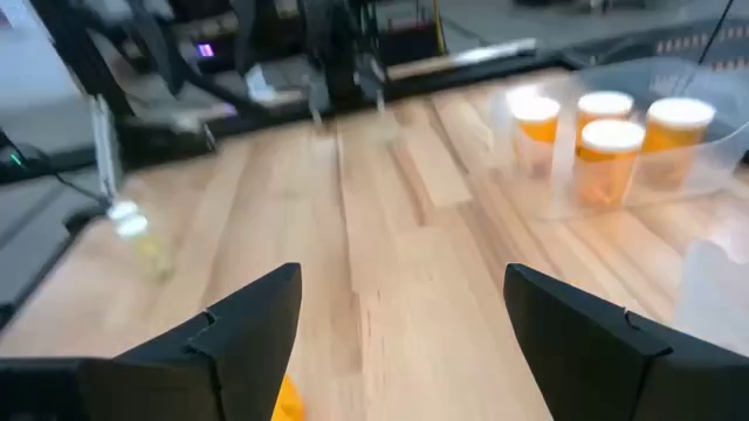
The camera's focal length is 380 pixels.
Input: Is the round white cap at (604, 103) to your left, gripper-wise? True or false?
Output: False.
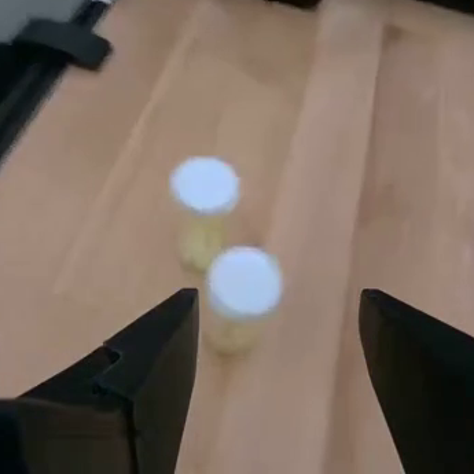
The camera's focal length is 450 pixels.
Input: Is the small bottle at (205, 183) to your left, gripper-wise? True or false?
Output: True.
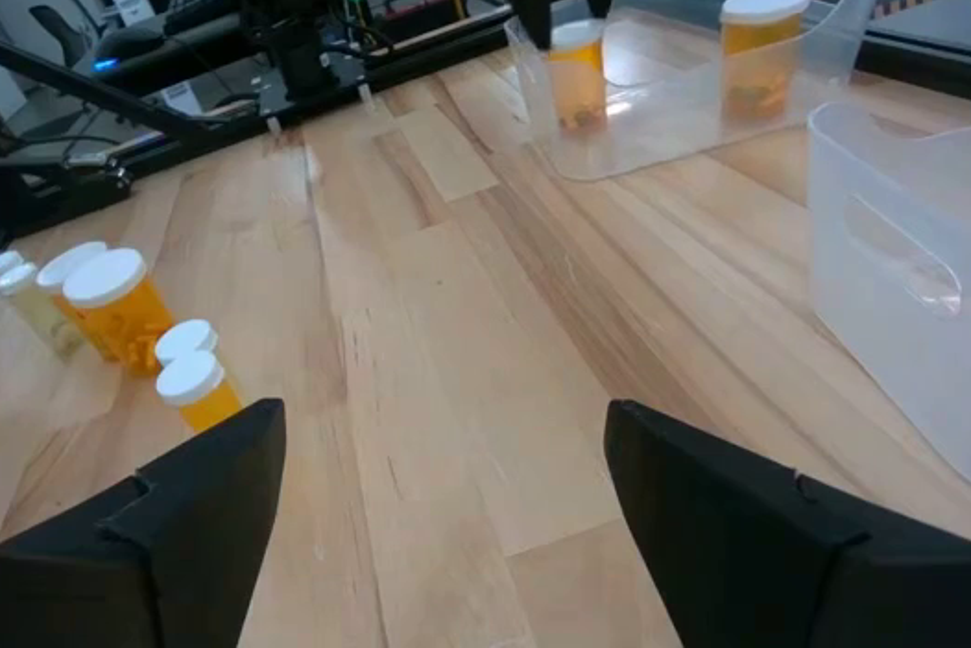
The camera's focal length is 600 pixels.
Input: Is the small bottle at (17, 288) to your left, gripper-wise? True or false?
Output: True.
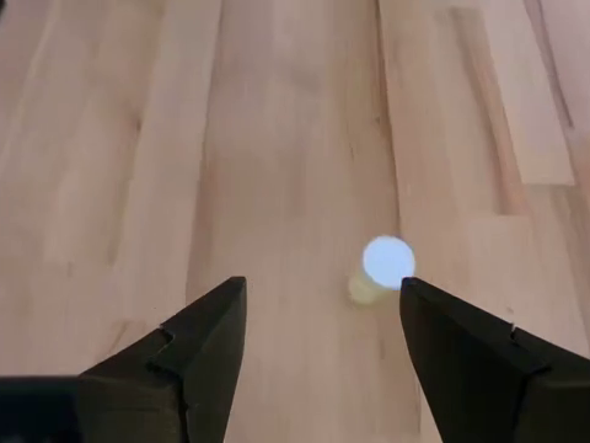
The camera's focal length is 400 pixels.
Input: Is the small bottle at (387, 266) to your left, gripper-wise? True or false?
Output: False.
